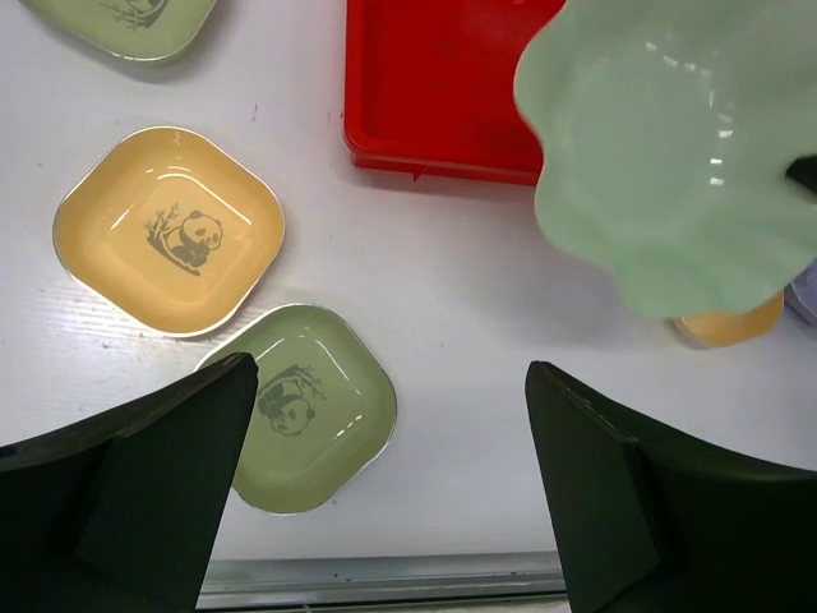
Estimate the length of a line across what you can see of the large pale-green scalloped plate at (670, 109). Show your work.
Physical size: about 15.8 cm
Edge pixels: (547, 158), (794, 158)
Size in pixels = 794 - 547 = 247 px
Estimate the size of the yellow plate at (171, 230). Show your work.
Physical size: about 14.2 cm
Edge pixels: (92, 171), (248, 290)
Size in pixels = sqrt((248 - 92)^2 + (290 - 171)^2) = 196 px
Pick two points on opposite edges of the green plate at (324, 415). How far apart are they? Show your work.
Physical size: about 14.4 cm
Edge pixels: (236, 335), (348, 480)
Size in pixels = sqrt((348 - 236)^2 + (480 - 335)^2) = 183 px
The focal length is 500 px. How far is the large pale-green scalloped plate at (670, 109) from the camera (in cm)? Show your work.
Depth = focal length * physical size / size in pixels = 500 * 15.8 / 247 = 32.0 cm
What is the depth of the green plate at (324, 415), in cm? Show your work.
Depth = focal length * physical size / size in pixels = 500 * 14.4 / 183 = 39.3 cm
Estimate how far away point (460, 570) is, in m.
0.445
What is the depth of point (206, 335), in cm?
40.4
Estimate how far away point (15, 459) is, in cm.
7.1
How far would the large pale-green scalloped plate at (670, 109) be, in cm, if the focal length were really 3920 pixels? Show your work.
Depth = focal length * physical size / size in pixels = 3920 * 15.8 / 247 = 250.8 cm
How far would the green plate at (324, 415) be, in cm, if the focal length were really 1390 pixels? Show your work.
Depth = focal length * physical size / size in pixels = 1390 * 14.4 / 183 = 109.4 cm
